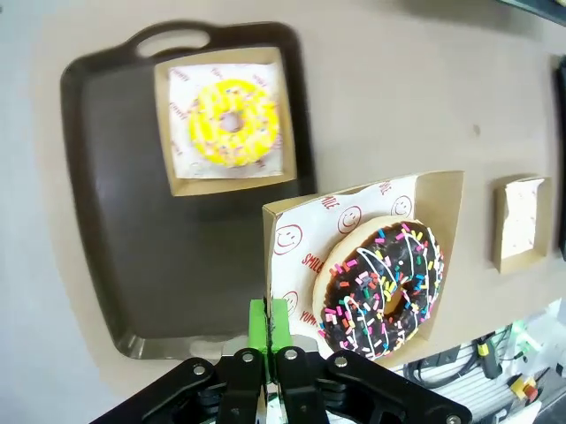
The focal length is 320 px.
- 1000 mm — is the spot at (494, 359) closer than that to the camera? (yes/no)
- Yes.
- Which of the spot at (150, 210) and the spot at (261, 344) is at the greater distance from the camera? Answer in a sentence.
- The spot at (150, 210) lies farther out.
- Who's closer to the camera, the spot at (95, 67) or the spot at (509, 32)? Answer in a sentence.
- The spot at (95, 67) is closer.
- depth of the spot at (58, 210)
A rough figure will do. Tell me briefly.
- About 350 mm from the camera.
